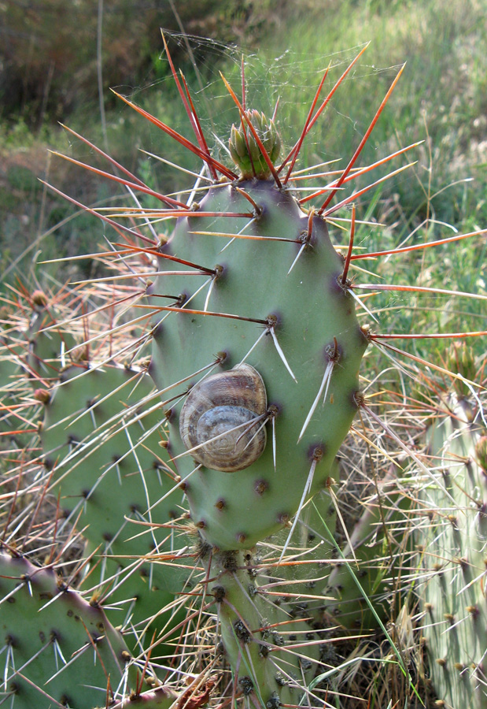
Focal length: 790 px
<question>Would the snail shell located at 224,418 make it through a 2 inches-wide passage? Write 1 for yes and 0 for no.</question>
<answer>1</answer>
<question>Would the cactus segment located at 261,340 make it through a 5.5 inches-wide passage? Write 1 for yes and 0 for no.</question>
<answer>1</answer>
<question>How much distance lies between the snail shell located at 224,418 and the cactus bud located at 251,147, point to point? Report lengths in inches. Round it. Don't use digits.</question>
<answer>three inches</answer>
<question>I need the length of the cactus segment located at 261,340. Report lengths in inches. Round it. Don't use digits.</question>
<answer>four inches</answer>
<question>What's the distance to the snail shell located at 224,418 from the camera position? Report lengths in inches. Round it. Don't use digits.</question>
<answer>nine inches</answer>
<question>Across, is the cactus bud located at 251,147 bigger than 1.3 inches? Write 1 for yes and 0 for no.</question>
<answer>0</answer>
